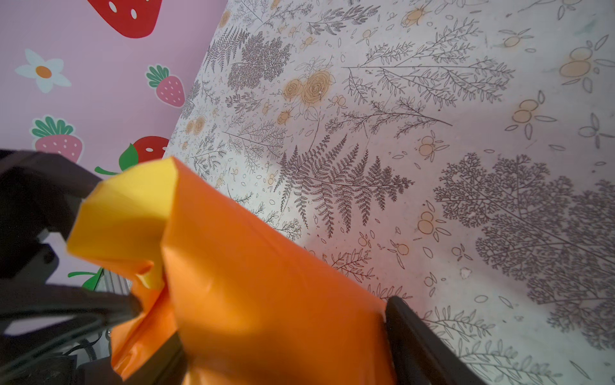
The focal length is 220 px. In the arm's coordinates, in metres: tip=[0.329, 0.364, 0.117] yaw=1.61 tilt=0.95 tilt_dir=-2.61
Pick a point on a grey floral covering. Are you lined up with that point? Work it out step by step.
Grey floral covering: at (406, 130)
Going straight down, the gripper lands at: (376, 292)
Gap right in the picture ≈ 0.043 m
Gap up in the picture ≈ 0.129 m
Picture right, in the arm's axes = (cos(yaw), sin(yaw)) = (cos(1.61), sin(1.61)) = (-0.039, 0.999)
Picture up, in the arm's axes = (-sin(yaw), cos(yaw)) = (-0.999, -0.039)
Move = gap right * picture right + gap up * picture up = 0.043 * (-0.039, 0.999) + 0.129 * (-0.999, -0.039) = (-0.131, 0.038) m
Target = tip + move = (0.329, 0.364) + (-0.131, 0.038) = (0.198, 0.402) m
Distance to move = sqrt((-0.131)^2 + 0.038^2) = 0.136 m
Lined up (within 0.02 m)? 0.136 >= 0.02, so no
